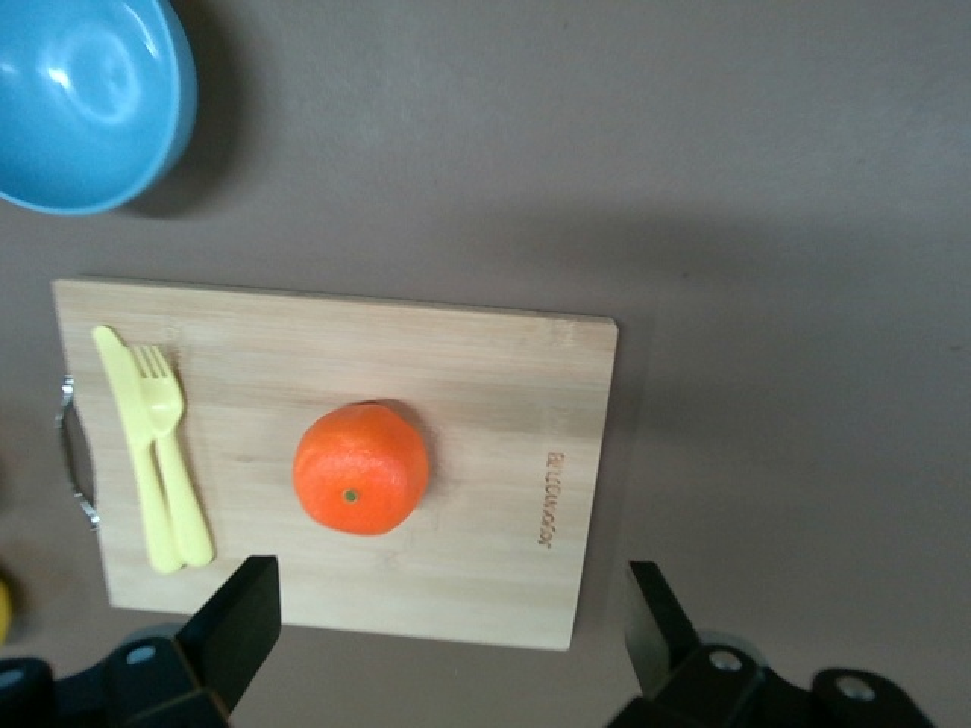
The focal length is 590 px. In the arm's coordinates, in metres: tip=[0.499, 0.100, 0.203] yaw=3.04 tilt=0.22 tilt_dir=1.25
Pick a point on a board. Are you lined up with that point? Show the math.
Board: at (504, 390)
Going straight down, the gripper lands at: (487, 379)
Gap right in the image ≈ 0.010 m
Gap up in the image ≈ -0.007 m
Image right, in the arm's axes = (cos(yaw), sin(yaw)) = (cos(3.04), sin(3.04)) = (-0.995, 0.101)
Image up, in the arm's axes = (-sin(yaw), cos(yaw)) = (-0.101, -0.995)
Move = gap right · image right + gap up · image up = 0.010 · (-0.995, 0.101) + (-0.007) · (-0.101, -0.995) = (-0.009, 0.008) m
Target = tip + move = (0.499, 0.100) + (-0.009, 0.008) = (0.490, 0.108) m
Length of the move = √((-0.009)² + 0.008²) = 0.012 m
Lined up (within 0.02 m)? 0.012 < 0.02, so yes
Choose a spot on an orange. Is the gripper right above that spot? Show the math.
Orange: at (361, 458)
Going straight down, the gripper lands at: (487, 379)
Gap right in the image ≈ -0.065 m
Gap up in the image ≈ -0.028 m
Image right, in the arm's axes = (cos(yaw), sin(yaw)) = (cos(3.04), sin(3.04)) = (-0.995, 0.101)
Image up, in the arm's axes = (-sin(yaw), cos(yaw)) = (-0.101, -0.995)
Move = gap right · image right + gap up · image up = -0.065 · (-0.995, 0.101) + (-0.028) · (-0.101, -0.995) = (0.068, 0.021) m
Target = tip + move = (0.499, 0.100) + (0.068, 0.021) = (0.567, 0.121) m
Length of the move = √(0.068² + 0.021²) = 0.071 m
Lined up (within 0.02 m)? 0.071 ≥ 0.02, so no
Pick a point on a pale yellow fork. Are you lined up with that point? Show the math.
Pale yellow fork: at (160, 385)
Going straight down, the gripper lands at: (487, 379)
Gap right in the image ≈ -0.199 m
Gap up in the image ≈ -0.001 m
Image right, in the arm's axes = (cos(yaw), sin(yaw)) = (cos(3.04), sin(3.04)) = (-0.995, 0.101)
Image up, in the arm's axes = (-sin(yaw), cos(yaw)) = (-0.101, -0.995)
Move = gap right · image right + gap up · image up = -0.199 · (-0.995, 0.101) + (-0.001) · (-0.101, -0.995) = (0.198, -0.019) m
Target = tip + move = (0.499, 0.100) + (0.198, -0.019) = (0.697, 0.081) m
Length of the move = √(0.198² + (-0.019)²) = 0.199 m
Lined up (within 0.02 m)? 0.199 ≥ 0.02, so no
